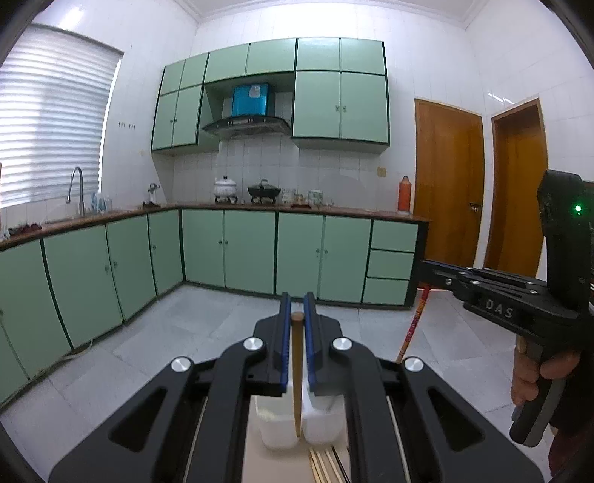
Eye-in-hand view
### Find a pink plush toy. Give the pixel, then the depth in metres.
I don't see a pink plush toy.

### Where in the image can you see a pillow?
I'd need a view that shows the pillow, and this one doesn't.

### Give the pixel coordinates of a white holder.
(280, 426)

